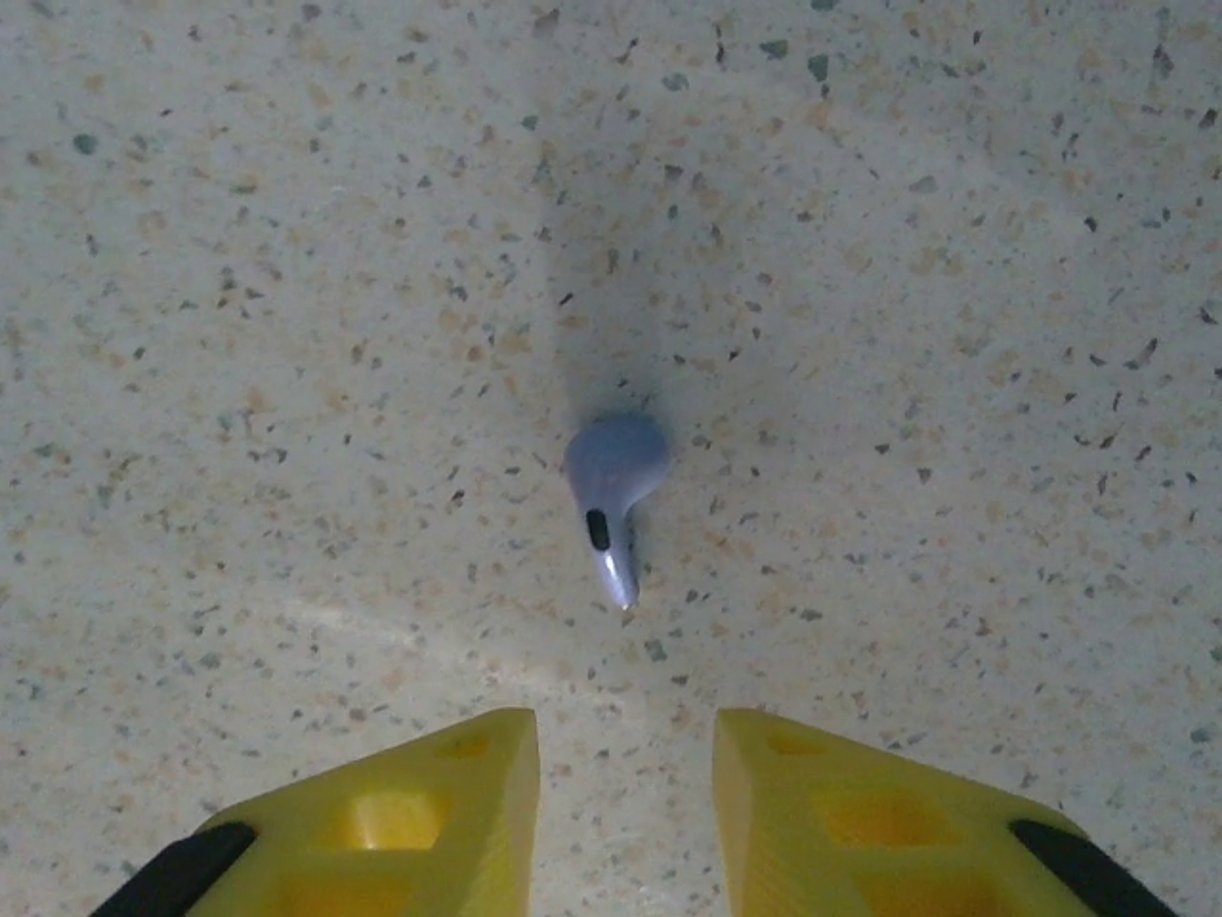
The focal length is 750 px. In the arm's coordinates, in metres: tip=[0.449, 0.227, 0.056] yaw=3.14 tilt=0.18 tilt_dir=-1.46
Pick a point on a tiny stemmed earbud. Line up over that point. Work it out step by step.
Tiny stemmed earbud: at (617, 459)
Where the gripper would land: (627, 605)
Error right in the picture ≈ -0.001 m
Error up in the picture ≈ 0.028 m
Picture right, in the arm's axes = (cos(yaw), sin(yaw)) = (cos(3.14), sin(3.14)) = (-1.000, 0.002)
Picture up, in the arm's axes = (-sin(yaw), cos(yaw)) = (-0.002, -1.000)
Move = error right × picture right + error up × picture up = -0.001 × (-1.000, 0.002) + 0.028 × (-0.002, -1.000) = (0.001, -0.028) m
Goal = tip + move = (0.449, 0.227) + (0.001, -0.028) = (0.450, 0.199) m
Distance to move = √(0.001² + (-0.028)²) = 0.028 m
Lined up before moving (within 0.02 m)? 0.028 ≥ 0.02, so no
